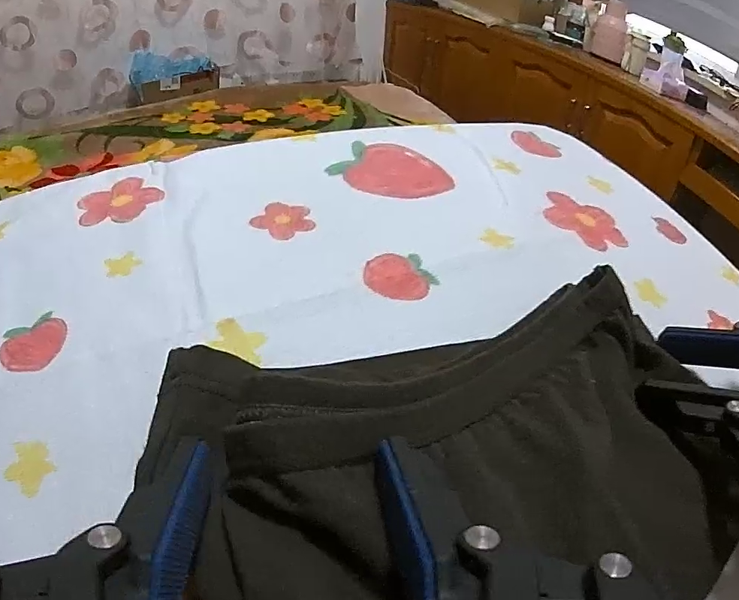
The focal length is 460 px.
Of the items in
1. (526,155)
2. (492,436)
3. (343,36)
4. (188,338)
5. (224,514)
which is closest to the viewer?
(224,514)

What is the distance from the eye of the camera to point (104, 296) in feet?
0.595

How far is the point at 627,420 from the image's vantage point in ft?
0.509

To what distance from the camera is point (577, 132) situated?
1.315 meters

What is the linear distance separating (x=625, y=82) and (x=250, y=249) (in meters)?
1.385

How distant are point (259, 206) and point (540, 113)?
146.1 cm

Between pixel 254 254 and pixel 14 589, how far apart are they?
18.0 centimetres

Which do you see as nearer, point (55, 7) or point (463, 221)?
point (463, 221)

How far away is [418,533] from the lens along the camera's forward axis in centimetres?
7.6

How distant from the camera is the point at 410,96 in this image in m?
1.334

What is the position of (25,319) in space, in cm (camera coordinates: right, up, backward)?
(-15.1, -0.6, -16.5)

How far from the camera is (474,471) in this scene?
13.5 cm

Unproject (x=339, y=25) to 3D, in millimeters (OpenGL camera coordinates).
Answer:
(-84, 1192, -1770)

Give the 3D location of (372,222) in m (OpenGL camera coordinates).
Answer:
(0.002, 0.041, -0.245)

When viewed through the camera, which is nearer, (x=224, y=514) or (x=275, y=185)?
(x=224, y=514)

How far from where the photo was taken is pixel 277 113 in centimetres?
107.3

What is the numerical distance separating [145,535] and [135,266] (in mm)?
159

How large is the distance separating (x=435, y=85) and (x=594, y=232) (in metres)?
1.743

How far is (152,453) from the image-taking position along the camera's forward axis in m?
0.117

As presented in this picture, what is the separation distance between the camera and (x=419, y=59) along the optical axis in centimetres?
182.0

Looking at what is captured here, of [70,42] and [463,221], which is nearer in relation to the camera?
[463,221]

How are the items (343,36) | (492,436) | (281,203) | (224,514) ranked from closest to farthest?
(224,514)
(492,436)
(281,203)
(343,36)

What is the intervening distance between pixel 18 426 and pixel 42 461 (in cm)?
2.0
